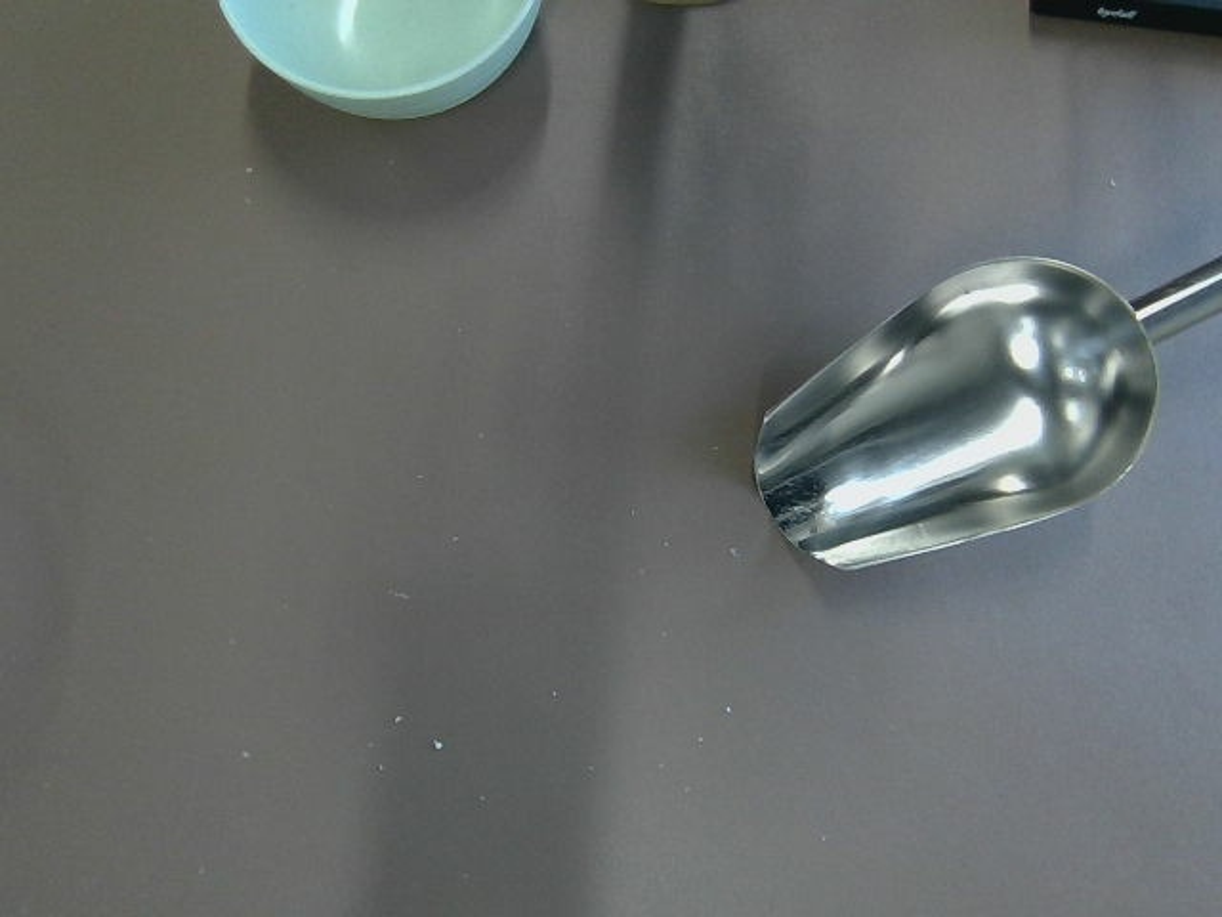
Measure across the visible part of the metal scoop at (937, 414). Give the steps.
Real size ~ 15.1 cm
Edge pixels: (755, 469), (1154, 350)
Apparent size = sqrt((1154 - 755)**2 + (469 - 350)**2) = 416 px
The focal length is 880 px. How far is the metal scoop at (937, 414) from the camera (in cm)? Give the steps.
Depth = focal length * real size / apparent size = 880 * 15.1 / 416 = 31.9 cm
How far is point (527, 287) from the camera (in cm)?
38.1
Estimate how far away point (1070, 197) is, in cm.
37.4
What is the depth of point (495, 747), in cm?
35.6
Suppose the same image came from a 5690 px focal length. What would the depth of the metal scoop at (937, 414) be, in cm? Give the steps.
Depth = focal length * real size / apparent size = 5690 * 15.1 / 416 = 206.5 cm
